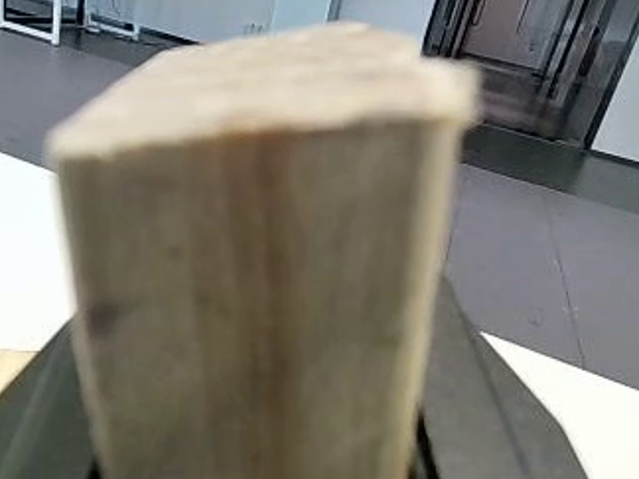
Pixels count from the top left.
Prompt: How far does the camera sit from the spot at pixel x=357, y=223? A rough figure will do.
Response: 5 cm

Prompt: What is the distance between the spot at pixel x=357, y=223 and the spot at pixel x=440, y=405, measured point to point? A rough figure will do.
Response: 3 cm

Prompt: How long would a straight line from the spot at pixel x=352, y=204 to the spot at pixel x=452, y=363 be? A rough figure will do.
Response: 3 cm

Prompt: Between the spot at pixel x=488, y=381 and the spot at pixel x=235, y=154, which is further from where the shot was taken?
Response: the spot at pixel x=488, y=381

Prompt: Estimate how far from the lens the spot at pixel x=352, y=204 is. A rough figure will do.
Response: 5 cm

